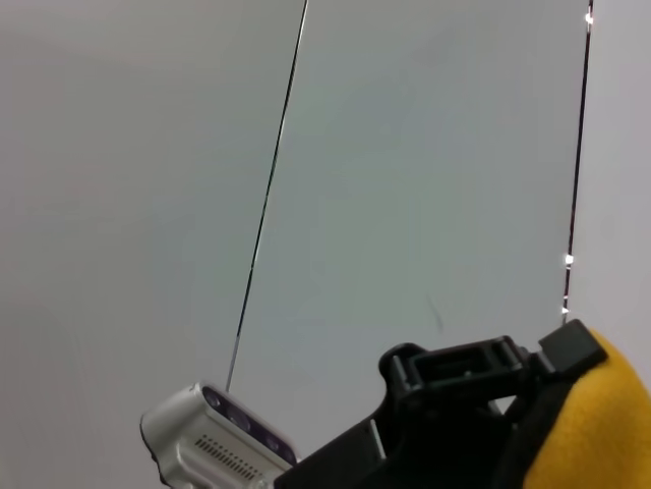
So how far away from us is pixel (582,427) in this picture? ~20.4 centimetres.
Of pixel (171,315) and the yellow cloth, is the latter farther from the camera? No.
